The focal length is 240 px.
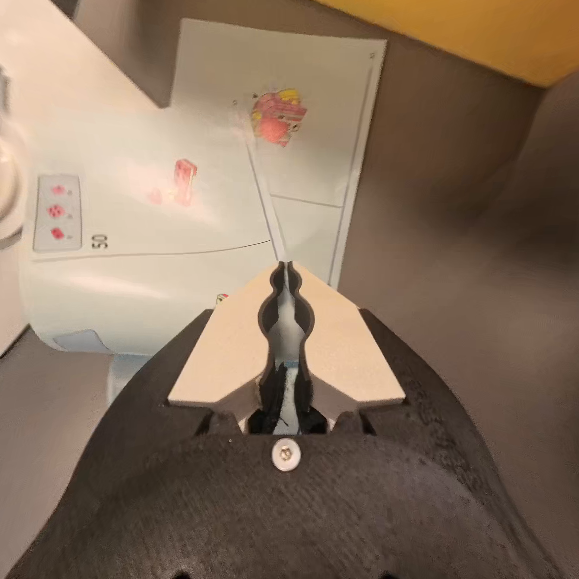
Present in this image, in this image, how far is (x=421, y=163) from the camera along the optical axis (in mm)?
147

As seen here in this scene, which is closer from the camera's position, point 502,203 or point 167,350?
point 167,350

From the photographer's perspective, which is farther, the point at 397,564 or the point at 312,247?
the point at 312,247

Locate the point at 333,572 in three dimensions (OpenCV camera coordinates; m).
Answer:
(0.007, 0.043, 0.037)

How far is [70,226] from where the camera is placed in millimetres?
159

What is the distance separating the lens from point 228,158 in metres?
0.15

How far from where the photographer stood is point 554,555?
15.4 centimetres

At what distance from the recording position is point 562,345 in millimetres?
147

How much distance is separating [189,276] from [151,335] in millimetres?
44

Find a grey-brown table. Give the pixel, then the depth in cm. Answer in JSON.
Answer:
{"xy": [454, 250], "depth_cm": 14.9}

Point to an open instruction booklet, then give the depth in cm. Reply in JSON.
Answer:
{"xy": [125, 156], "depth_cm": 15.5}

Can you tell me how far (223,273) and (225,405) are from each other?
9.6 centimetres

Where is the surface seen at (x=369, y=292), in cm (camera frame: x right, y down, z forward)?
(5.1, 0.2, 15.4)

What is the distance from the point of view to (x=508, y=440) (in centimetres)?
15.3

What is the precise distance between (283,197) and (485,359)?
0.528 ft

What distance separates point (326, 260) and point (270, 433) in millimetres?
109

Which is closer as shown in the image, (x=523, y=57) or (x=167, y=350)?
(x=167, y=350)

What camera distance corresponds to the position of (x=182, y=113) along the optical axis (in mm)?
153

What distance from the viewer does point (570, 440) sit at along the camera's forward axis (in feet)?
0.49
